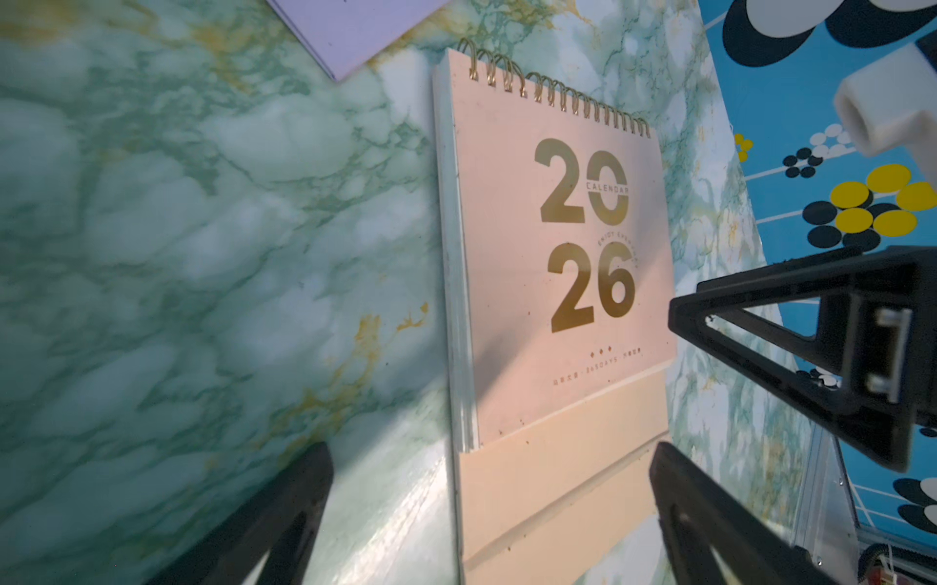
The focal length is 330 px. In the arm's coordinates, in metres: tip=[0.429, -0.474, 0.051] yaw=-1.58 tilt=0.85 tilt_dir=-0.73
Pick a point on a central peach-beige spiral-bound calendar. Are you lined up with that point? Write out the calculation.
Central peach-beige spiral-bound calendar: pixel (554, 202)
Going straight down, the gripper lands at: (437, 434)
Gap right in the image ≈ 0.050 m
Gap up in the image ≈ 0.086 m
Image right, in the arm's axes = (cos(yaw), sin(yaw)) = (cos(-1.58), sin(-1.58)) = (-0.009, -1.000)
Image up, in the arm's axes = (-sin(yaw), cos(yaw)) = (1.000, -0.009)
Move = gap right * image right + gap up * image up = 0.050 * (-0.009, -1.000) + 0.086 * (1.000, -0.009) = (0.086, -0.051) m
Target = tip + move = (0.429, -0.474) + (0.086, -0.051) = (0.515, -0.525) m
Distance to move = sqrt(0.086^2 + (-0.051)^2) = 0.100 m
Lined up (within 0.02 m)? 0.100 >= 0.02, so no
